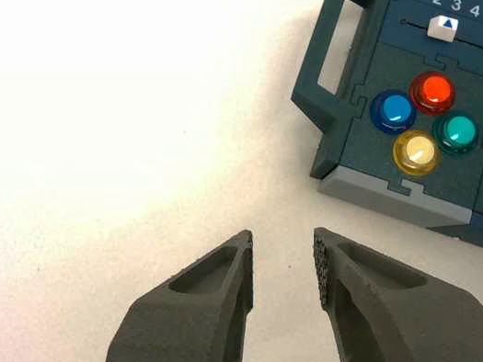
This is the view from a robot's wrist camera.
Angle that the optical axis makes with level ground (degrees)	82
